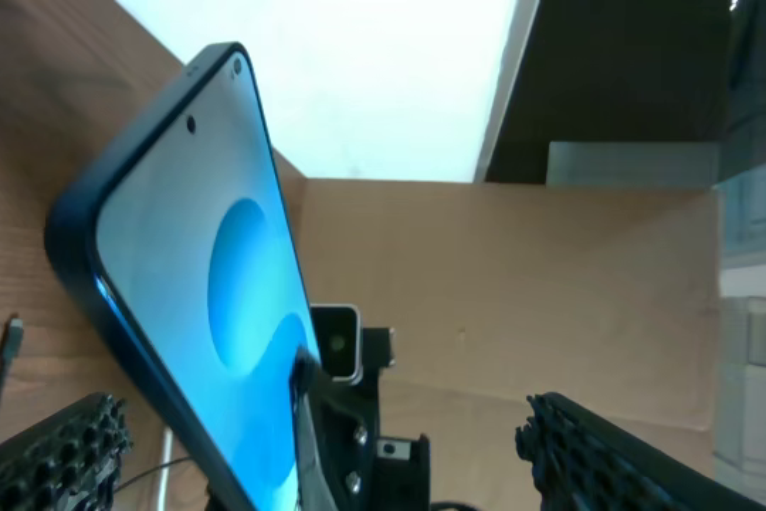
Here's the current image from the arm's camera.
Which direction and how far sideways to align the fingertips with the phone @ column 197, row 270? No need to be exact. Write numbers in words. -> two centimetres left
